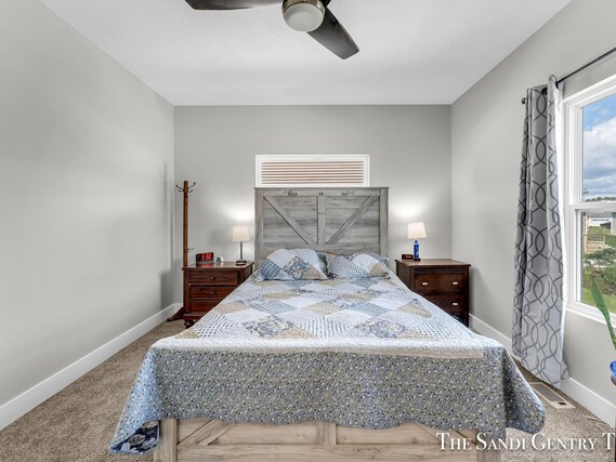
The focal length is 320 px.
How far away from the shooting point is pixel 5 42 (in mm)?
2090

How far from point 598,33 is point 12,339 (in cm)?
418

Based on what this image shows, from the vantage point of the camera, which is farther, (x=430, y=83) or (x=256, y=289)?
(x=430, y=83)

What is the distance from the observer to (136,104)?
3.52 meters

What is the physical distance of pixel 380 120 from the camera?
4.16m

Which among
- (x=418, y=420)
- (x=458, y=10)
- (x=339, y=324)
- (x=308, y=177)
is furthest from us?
(x=308, y=177)

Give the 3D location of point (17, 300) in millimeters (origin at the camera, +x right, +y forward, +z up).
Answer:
(-1876, 2169, -448)

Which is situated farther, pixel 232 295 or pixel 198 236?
pixel 198 236

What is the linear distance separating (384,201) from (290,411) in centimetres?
302

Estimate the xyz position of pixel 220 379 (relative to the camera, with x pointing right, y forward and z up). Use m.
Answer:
(-0.41, 1.53, -0.69)

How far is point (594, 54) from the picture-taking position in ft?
6.60

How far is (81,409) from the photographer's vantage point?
2.25m

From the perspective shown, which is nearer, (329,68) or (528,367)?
(528,367)

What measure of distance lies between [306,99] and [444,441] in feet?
12.0

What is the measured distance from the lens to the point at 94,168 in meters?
2.90

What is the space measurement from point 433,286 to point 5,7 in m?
4.16

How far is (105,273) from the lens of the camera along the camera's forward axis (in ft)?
9.92

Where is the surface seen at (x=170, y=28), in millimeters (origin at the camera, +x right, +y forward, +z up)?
(-1072, 2575, 1584)

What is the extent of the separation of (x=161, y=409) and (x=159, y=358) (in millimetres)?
224

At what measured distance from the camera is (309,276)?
324 cm

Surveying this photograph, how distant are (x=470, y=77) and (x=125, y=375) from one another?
4300mm

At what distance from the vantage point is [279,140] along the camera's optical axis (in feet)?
13.8

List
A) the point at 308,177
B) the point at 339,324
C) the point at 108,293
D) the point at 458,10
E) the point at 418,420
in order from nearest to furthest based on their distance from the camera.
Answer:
the point at 418,420
the point at 339,324
the point at 458,10
the point at 108,293
the point at 308,177
